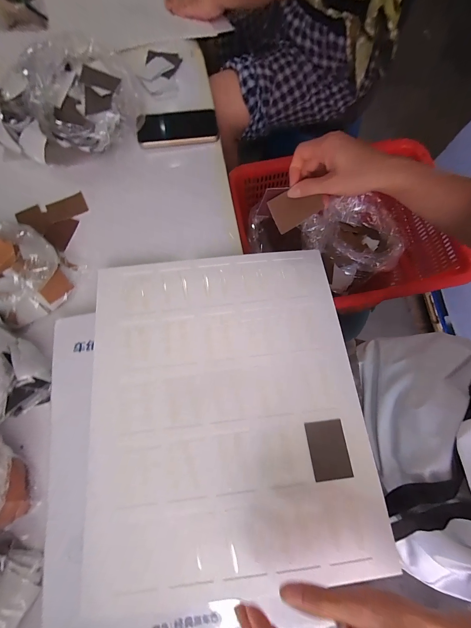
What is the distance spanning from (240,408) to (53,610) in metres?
0.289

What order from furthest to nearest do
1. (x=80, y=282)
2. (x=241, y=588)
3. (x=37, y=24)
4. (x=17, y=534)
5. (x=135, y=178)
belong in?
(x=37, y=24) → (x=135, y=178) → (x=80, y=282) → (x=17, y=534) → (x=241, y=588)

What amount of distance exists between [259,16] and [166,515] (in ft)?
3.947

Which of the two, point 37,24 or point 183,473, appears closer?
point 183,473

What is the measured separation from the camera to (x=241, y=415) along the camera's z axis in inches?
12.74

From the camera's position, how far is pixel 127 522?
0.903ft

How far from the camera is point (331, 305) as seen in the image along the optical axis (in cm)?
38.0

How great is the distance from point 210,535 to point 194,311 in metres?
0.280

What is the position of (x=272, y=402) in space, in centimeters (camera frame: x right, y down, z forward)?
(4.9, 12.1, 33.0)

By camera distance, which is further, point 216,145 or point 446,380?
point 216,145

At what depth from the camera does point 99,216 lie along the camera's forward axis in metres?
0.490

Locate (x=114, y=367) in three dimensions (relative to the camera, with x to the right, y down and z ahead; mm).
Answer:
(-169, 79, 351)

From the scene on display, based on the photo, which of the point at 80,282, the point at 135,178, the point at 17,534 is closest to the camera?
the point at 17,534

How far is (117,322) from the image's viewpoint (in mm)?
374

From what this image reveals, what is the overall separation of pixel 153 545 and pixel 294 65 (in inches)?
38.14

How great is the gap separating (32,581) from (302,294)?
499 mm

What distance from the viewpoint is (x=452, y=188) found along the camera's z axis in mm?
314

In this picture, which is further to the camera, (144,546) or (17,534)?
(17,534)

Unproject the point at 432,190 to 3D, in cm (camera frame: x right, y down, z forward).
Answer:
(23.1, -14.0, 31.7)

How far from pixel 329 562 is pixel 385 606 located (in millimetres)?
103

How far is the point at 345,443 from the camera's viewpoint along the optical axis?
308 millimetres

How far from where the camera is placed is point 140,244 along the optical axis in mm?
494

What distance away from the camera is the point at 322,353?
35.0 cm
